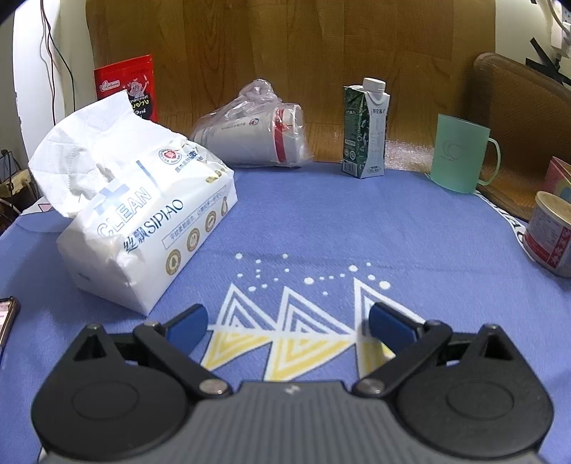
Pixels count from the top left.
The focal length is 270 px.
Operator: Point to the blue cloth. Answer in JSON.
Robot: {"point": [321, 221]}
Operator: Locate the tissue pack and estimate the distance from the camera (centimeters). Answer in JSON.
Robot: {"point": [143, 214], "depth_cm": 14.4}
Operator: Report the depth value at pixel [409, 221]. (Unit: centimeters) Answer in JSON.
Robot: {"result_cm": 23.2}
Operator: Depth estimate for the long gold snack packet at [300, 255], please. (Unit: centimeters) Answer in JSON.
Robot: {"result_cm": null}
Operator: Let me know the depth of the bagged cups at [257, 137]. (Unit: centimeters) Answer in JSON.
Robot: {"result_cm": 31.7}
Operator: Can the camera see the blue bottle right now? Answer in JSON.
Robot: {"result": false}
